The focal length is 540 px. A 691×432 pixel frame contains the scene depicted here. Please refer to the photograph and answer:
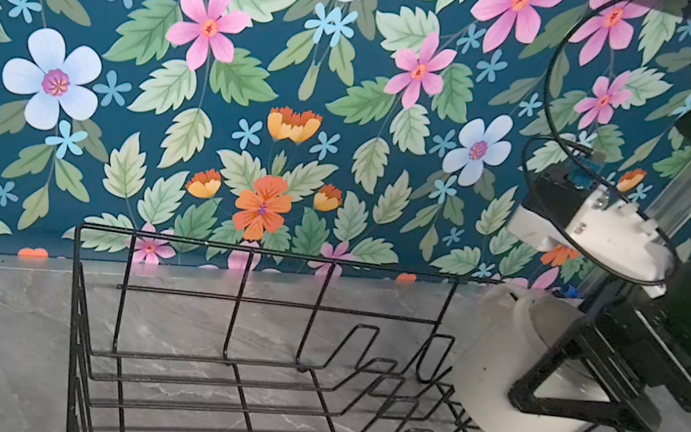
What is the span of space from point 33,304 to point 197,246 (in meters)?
0.206

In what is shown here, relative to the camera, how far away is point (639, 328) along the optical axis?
1.235ft

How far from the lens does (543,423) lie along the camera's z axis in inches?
17.25

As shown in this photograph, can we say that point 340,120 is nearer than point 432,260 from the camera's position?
Yes

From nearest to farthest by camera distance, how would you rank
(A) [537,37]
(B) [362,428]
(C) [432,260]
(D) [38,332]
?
1. (D) [38,332]
2. (B) [362,428]
3. (A) [537,37]
4. (C) [432,260]

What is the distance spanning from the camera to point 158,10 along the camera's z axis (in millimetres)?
456

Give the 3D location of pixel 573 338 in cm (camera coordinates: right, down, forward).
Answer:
(13.1, 7.1, 38.1)

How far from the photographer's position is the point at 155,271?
0.584m

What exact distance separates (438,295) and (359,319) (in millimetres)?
162

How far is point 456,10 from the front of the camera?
1.962 feet

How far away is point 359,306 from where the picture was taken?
2.264ft

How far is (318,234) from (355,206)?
0.180 ft

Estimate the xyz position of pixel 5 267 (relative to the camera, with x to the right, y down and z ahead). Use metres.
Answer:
(-0.341, 0.049, 0.475)

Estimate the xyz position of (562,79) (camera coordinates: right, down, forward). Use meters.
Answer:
(0.229, -0.142, 0.715)

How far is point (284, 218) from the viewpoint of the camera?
25.80 inches

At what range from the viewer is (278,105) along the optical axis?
1.860 ft

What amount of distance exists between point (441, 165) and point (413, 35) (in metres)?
0.174

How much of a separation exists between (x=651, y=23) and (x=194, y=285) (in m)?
0.565

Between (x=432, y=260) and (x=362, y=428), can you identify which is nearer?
(x=362, y=428)

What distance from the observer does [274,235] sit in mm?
663

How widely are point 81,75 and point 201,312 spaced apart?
256 mm

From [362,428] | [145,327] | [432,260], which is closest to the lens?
[145,327]

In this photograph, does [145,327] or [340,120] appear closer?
[145,327]
